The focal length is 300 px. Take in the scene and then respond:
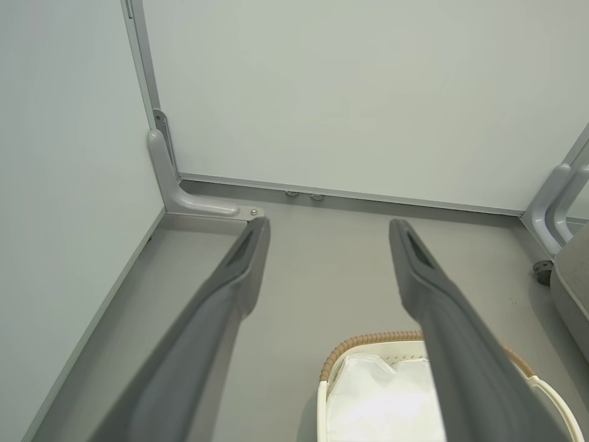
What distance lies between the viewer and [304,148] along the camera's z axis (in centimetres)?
69.2

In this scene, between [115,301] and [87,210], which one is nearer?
[87,210]

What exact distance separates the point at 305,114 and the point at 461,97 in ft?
1.073

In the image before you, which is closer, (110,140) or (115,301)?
(110,140)

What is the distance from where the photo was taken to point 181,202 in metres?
0.651

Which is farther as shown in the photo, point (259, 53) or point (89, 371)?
point (259, 53)

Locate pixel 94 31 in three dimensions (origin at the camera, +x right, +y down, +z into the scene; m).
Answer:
(-0.256, -0.244, 0.386)

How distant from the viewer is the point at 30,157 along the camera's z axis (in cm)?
32.5

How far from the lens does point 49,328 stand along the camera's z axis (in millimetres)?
382

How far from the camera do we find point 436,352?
0.067 metres

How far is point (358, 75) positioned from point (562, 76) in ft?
1.378

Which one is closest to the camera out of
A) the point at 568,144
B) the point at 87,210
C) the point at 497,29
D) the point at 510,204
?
the point at 87,210

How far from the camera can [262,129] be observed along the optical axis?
2.194 ft

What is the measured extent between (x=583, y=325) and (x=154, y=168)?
855 millimetres

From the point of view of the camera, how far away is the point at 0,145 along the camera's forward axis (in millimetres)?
289

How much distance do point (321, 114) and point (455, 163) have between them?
1.136ft

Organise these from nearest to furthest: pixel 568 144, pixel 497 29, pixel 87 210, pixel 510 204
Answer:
pixel 87 210, pixel 497 29, pixel 568 144, pixel 510 204

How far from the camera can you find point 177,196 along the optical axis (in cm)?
64.5

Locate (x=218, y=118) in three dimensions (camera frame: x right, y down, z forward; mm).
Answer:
(-162, -224, 657)

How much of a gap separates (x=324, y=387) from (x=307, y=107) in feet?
1.689

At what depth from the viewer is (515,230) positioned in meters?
0.816

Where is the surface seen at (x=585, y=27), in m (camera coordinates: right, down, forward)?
(0.542, -0.363, 0.476)

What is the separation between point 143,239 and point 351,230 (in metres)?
0.470
